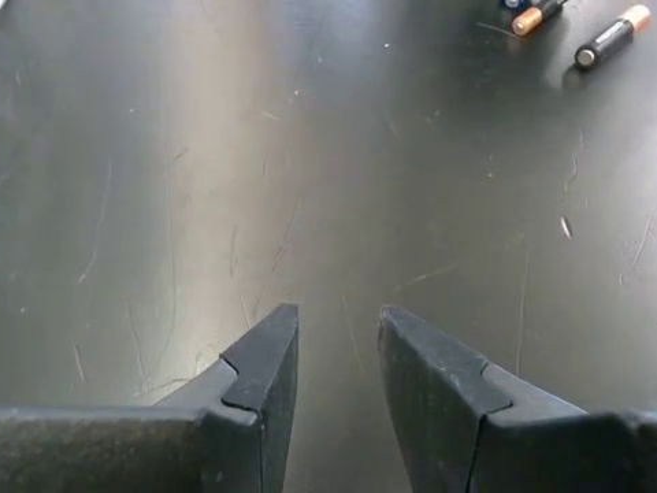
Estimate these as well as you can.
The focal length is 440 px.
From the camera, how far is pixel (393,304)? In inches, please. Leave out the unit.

8.2

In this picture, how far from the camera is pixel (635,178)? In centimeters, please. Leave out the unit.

24.1

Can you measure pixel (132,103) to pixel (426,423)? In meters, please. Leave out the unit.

0.252

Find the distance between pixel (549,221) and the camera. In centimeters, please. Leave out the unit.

22.9

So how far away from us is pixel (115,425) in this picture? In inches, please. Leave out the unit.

1.4

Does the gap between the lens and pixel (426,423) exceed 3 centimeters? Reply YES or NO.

YES

